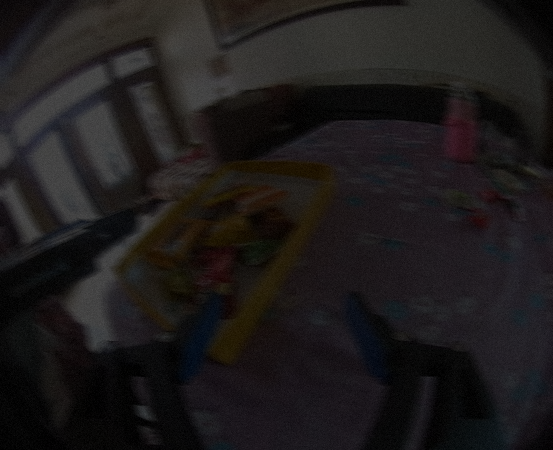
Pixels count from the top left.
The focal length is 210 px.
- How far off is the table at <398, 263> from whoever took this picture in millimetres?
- 207mm
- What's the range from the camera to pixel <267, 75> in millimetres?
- 1657mm
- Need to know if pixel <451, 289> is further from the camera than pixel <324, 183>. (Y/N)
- N
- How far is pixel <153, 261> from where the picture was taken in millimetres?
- 269mm
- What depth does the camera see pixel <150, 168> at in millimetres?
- 2570mm
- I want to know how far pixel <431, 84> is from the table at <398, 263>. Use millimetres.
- 1658mm
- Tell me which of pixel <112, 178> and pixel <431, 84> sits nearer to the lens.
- Pixel <431, 84>
